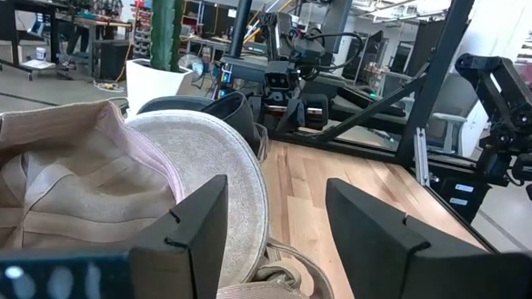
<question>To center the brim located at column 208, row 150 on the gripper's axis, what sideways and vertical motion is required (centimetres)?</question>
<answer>left by 4.3cm, down by 2.5cm</answer>
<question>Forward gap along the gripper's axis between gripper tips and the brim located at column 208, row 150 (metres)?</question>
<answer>around 0.098m</answer>
